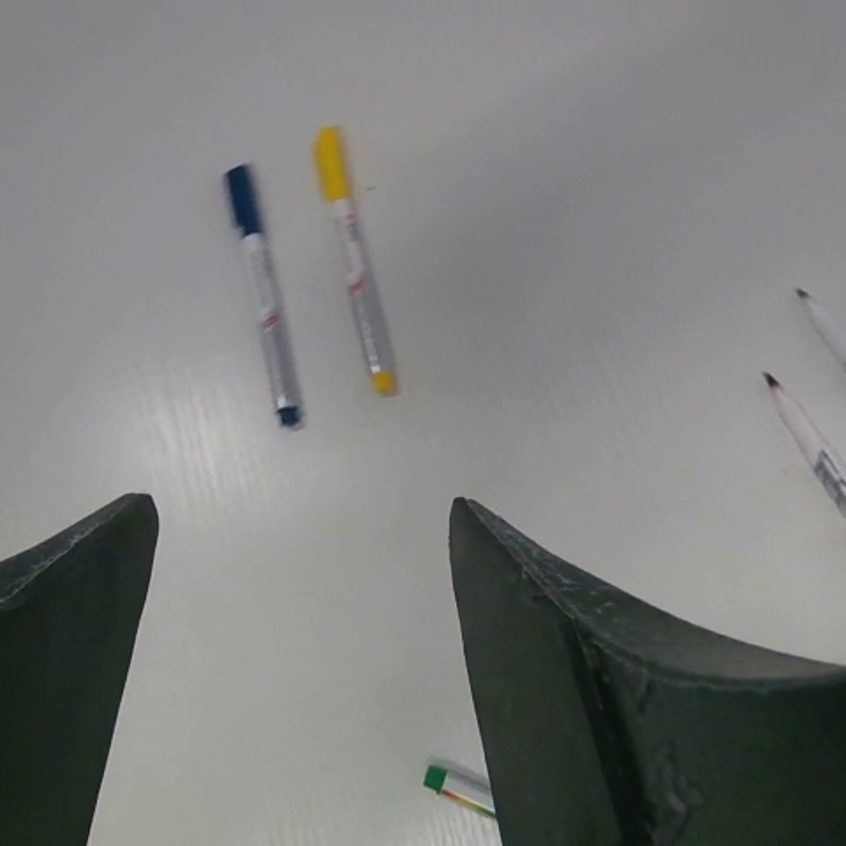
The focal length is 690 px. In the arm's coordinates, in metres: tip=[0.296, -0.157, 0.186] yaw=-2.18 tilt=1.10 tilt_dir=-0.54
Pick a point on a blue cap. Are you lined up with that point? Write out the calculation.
Blue cap: at (242, 189)
Spot straight below the gripper: (395, 553)
Offset right in the image ≈ -0.072 m
Offset up in the image ≈ 0.183 m
Image right, in the arm's axes = (cos(yaw), sin(yaw)) = (cos(-2.18), sin(-2.18)) = (-0.572, -0.820)
Image up, in the arm's axes = (-sin(yaw), cos(yaw)) = (0.820, -0.572)
Move = offset right × image right + offset up × image up = -0.072 × (-0.572, -0.820) + 0.183 × (0.820, -0.572) = (0.191, -0.046) m
Target = tip + move = (0.296, -0.157) + (0.191, -0.046) = (0.487, -0.203) m
Distance to move = √(0.191² + (-0.046)²) = 0.196 m
Lined up (within 0.02 m)? 0.196 ≥ 0.02, so no
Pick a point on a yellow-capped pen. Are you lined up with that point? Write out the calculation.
Yellow-capped pen: at (332, 163)
Spot straight below the gripper: (395, 553)
Offset right in the image ≈ -0.026 m
Offset up in the image ≈ 0.193 m
Image right, in the arm's axes = (cos(yaw), sin(yaw)) = (cos(-2.18), sin(-2.18)) = (-0.572, -0.820)
Image up, in the arm's axes = (-sin(yaw), cos(yaw)) = (0.820, -0.572)
Move = offset right × image right + offset up × image up = -0.026 × (-0.572, -0.820) + 0.193 × (0.820, -0.572) = (0.173, -0.089) m
Target = tip + move = (0.296, -0.157) + (0.173, -0.089) = (0.469, -0.246) m
Distance to move = √(0.173² + (-0.089)²) = 0.195 m
Lined up (within 0.02 m)? 0.195 ≥ 0.02, so no
